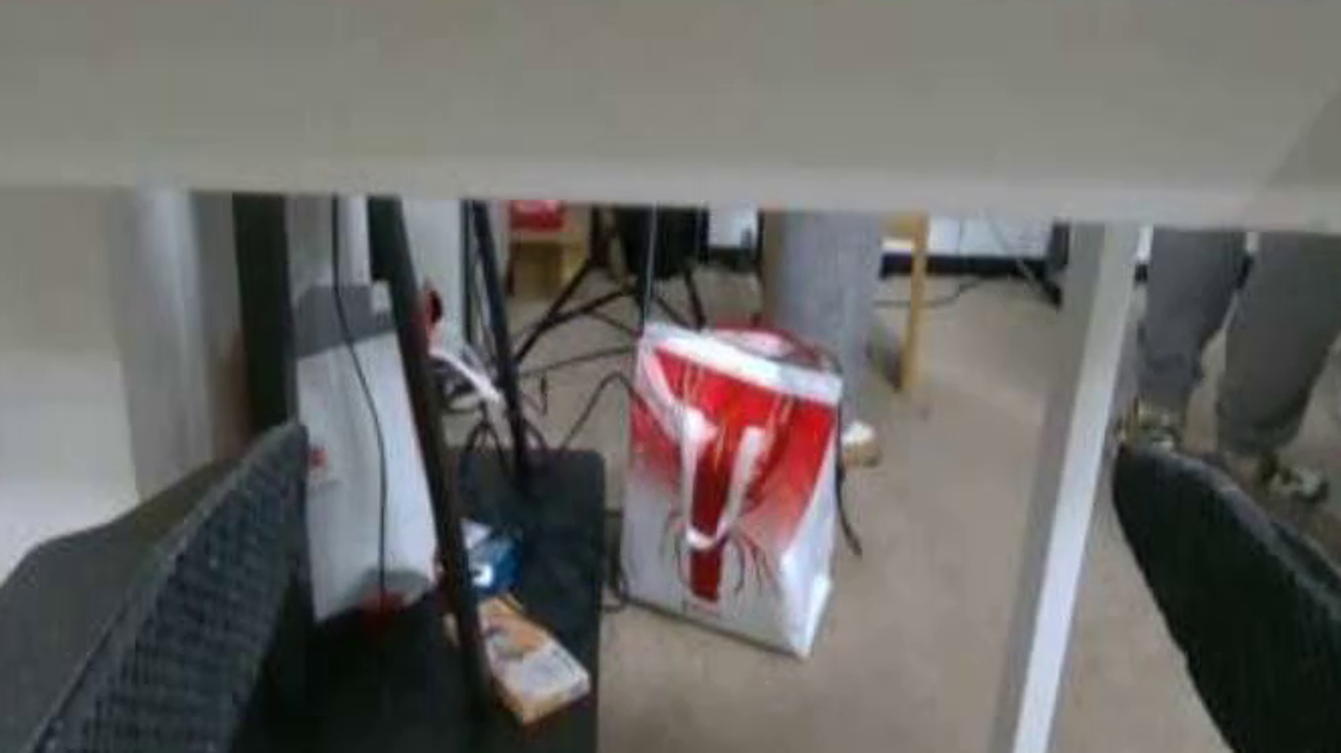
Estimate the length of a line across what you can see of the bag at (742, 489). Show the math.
Actual span ≈ 28.5 cm
Edges: (628, 480), (835, 497)
Span in pixels = √((835 - 628)² + (497 - 480)²) = 208 px
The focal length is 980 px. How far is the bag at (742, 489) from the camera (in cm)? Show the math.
Distance from the camera = focal length · actual span / span in pixels = 980 · 28.5 / 208 = 134.3 cm
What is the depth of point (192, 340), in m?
0.98
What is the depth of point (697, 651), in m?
1.35
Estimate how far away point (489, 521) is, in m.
1.41
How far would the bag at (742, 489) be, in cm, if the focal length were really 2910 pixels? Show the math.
Distance from the camera = focal length · actual span / span in pixels = 2910 · 28.5 / 208 = 398.7 cm
